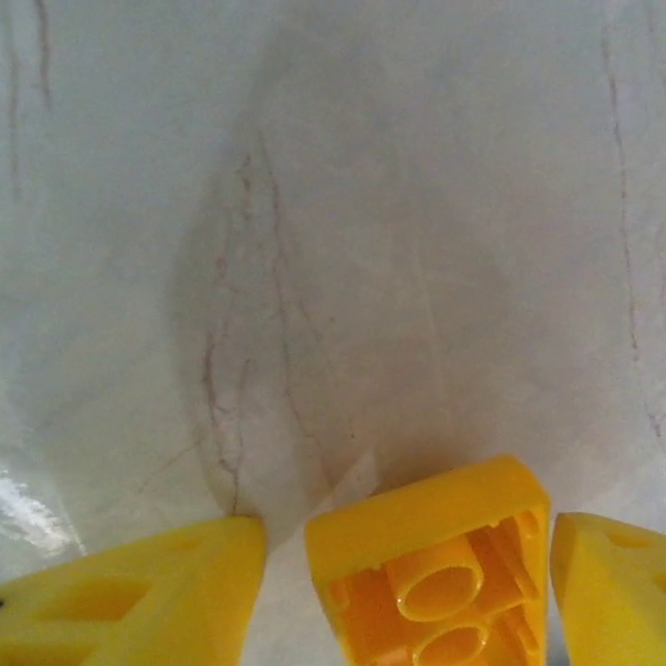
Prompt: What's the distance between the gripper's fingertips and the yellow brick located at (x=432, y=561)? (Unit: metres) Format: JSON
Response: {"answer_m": 0.015}

